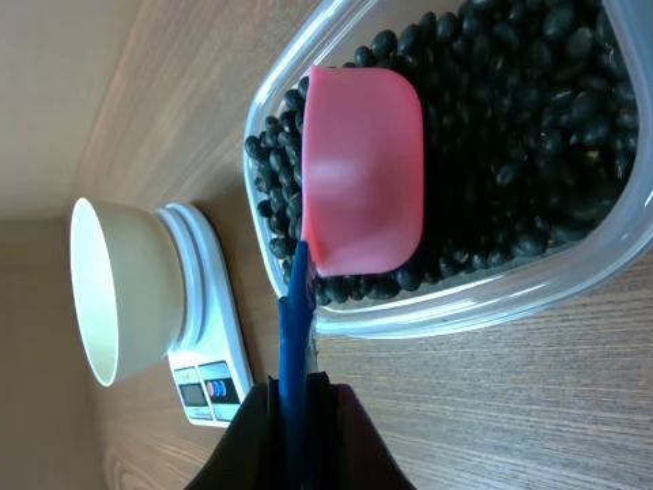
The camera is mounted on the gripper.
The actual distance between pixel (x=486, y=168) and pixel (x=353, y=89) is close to 64 millimeters.
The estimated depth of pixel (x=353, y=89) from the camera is 128 millimeters.
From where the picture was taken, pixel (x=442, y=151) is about 167 millimeters away.
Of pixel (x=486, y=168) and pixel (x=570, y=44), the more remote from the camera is pixel (x=486, y=168).
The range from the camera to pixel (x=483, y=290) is 127 millimeters.
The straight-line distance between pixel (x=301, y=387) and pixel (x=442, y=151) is 116 millimeters.
